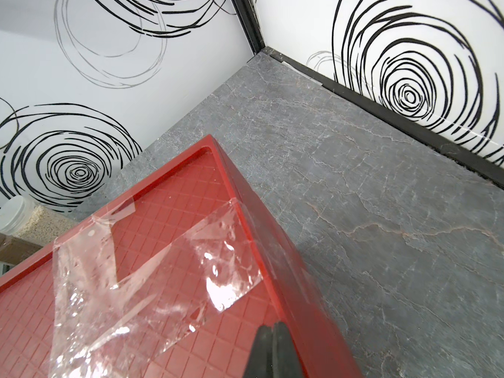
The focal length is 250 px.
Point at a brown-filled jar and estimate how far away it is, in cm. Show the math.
Pixel: (8, 250)
Edges: (0, 261), (10, 235)
Span in pixels = sqrt((10 - 0)**2 + (261 - 235)**2) = 28 px
Real span ~ 4.8 cm
Distance from the camera = focal length * real span / span in pixels = 250 * 4.8 / 28 = 42.9 cm
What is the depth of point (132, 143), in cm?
64.5
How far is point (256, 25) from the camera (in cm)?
62.8
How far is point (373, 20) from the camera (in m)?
0.361
